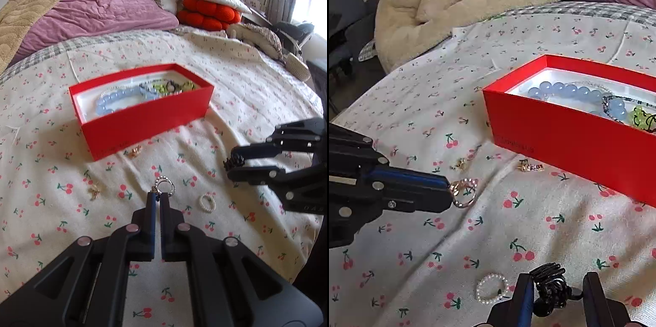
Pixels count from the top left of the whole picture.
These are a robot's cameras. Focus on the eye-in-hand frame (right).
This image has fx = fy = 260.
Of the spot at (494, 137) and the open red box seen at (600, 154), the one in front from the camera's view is the open red box seen at (600, 154).
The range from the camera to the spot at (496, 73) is 0.349 metres.
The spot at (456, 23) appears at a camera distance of 0.586 metres.
